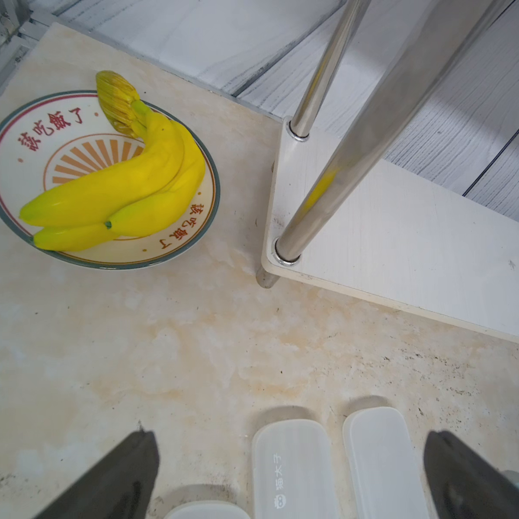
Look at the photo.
Operator: Per the end effector's camera, does it need to go up or down to point at the round printed plate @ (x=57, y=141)?
Robot: up
Operator: right of the claw: the round printed plate? Yes or no?
Robot: no
Operator: Quick check: fingertips to the round printed plate, along the approach axis, how far (cm)? Leave out the unit.
Robot: 24.9
